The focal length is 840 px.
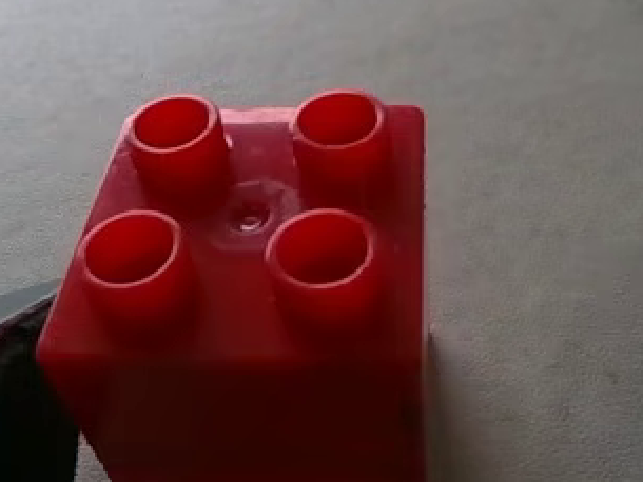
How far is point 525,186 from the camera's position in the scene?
0.409ft

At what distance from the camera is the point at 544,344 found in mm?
107

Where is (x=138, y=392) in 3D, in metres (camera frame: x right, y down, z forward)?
(-0.016, 0.013, 0.072)

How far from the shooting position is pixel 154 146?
0.084 metres

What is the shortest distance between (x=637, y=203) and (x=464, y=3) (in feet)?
0.186

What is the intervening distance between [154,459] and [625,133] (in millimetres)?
89

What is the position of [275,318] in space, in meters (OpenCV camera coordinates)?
(-0.004, 0.006, 0.071)

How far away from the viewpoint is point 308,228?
7.1 centimetres

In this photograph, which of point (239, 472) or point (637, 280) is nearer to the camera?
point (239, 472)

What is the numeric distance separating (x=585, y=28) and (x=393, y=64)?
3.5 centimetres

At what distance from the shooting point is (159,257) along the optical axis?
0.075m

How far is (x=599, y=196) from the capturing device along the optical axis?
0.401ft

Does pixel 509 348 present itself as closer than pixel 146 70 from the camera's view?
Yes

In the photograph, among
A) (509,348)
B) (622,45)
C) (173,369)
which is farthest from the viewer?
(622,45)

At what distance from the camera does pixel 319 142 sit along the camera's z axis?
0.083 metres

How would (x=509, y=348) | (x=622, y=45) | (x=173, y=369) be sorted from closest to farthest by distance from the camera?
(x=173, y=369), (x=509, y=348), (x=622, y=45)

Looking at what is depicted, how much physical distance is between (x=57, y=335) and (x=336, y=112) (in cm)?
3.4

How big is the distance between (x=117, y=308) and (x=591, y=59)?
0.104 metres

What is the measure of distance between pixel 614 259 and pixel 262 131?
0.056 metres

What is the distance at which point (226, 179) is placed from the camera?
0.082 m

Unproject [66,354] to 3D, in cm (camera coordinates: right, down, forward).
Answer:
(-2.1, 0.9, 7.0)

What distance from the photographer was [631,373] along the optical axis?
103 mm
